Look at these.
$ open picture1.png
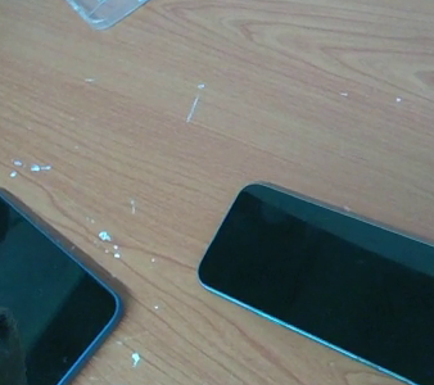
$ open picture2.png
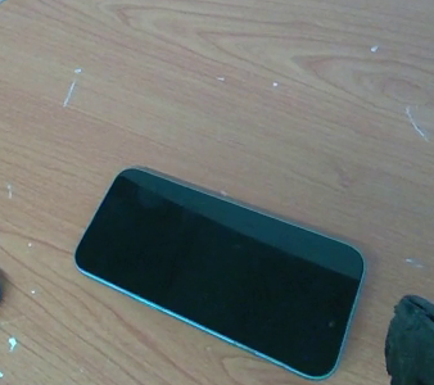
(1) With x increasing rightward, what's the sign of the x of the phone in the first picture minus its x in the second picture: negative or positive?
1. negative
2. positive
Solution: 2. positive
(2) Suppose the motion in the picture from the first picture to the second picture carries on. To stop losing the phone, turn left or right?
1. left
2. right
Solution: 1. left
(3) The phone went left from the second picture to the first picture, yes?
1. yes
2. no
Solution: 2. no
